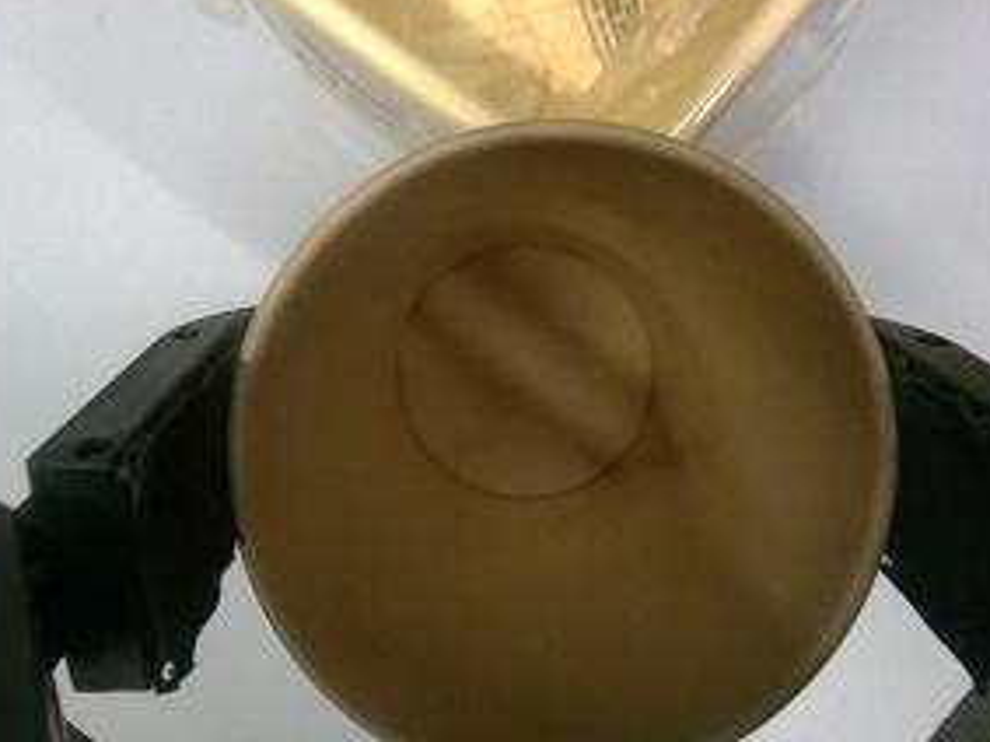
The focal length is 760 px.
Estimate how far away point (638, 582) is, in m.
0.108
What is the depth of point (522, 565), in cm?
12.5
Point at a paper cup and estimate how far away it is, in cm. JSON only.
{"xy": [564, 428], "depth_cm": 15.8}
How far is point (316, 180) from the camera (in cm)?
30.6
